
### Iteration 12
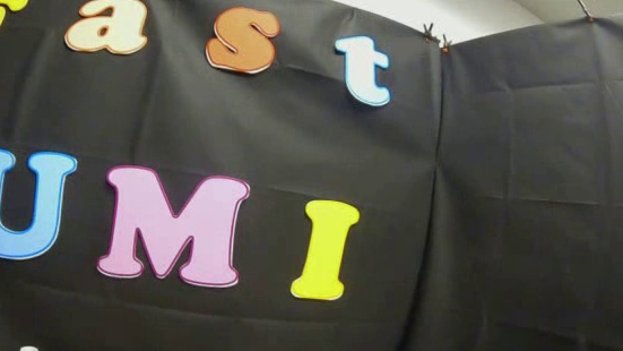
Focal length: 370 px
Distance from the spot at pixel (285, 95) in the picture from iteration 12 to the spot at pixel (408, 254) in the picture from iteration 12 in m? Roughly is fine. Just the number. 0.69
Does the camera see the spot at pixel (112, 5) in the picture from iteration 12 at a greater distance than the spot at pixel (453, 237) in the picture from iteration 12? Nope.

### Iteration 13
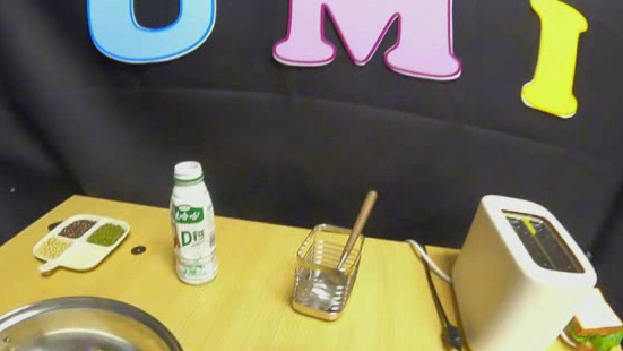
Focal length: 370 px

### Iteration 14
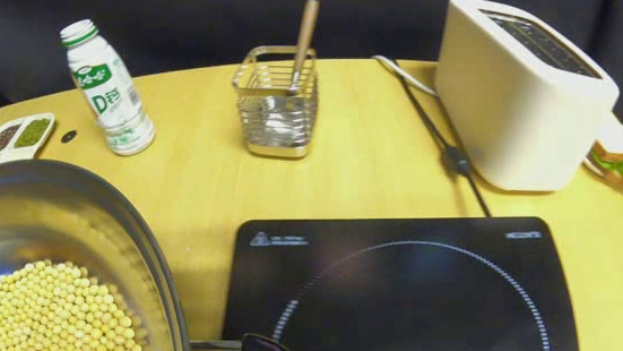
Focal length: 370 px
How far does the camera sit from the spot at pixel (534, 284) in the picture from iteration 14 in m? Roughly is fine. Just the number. 0.24
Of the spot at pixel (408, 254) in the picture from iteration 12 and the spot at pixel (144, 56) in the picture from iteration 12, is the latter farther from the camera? Nope.

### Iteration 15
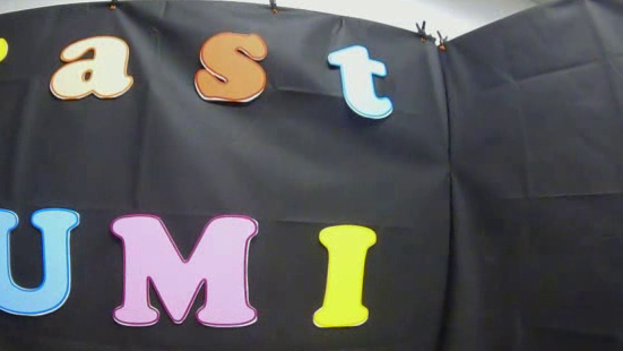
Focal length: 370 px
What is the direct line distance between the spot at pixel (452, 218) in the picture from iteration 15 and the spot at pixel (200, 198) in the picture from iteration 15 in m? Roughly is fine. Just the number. 0.80
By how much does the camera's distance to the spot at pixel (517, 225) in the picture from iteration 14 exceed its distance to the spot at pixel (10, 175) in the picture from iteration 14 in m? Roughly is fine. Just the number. 0.13
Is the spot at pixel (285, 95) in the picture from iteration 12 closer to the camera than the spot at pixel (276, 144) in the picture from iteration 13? Nope.
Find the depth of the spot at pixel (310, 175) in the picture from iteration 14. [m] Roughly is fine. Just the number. 0.40
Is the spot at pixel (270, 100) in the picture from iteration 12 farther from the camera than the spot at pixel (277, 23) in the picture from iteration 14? Yep.
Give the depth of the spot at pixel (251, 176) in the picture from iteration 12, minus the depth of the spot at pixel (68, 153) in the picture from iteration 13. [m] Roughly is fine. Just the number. 0.27
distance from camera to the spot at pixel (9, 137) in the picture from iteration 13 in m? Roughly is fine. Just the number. 0.67
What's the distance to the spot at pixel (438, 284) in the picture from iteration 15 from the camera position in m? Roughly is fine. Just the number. 1.07
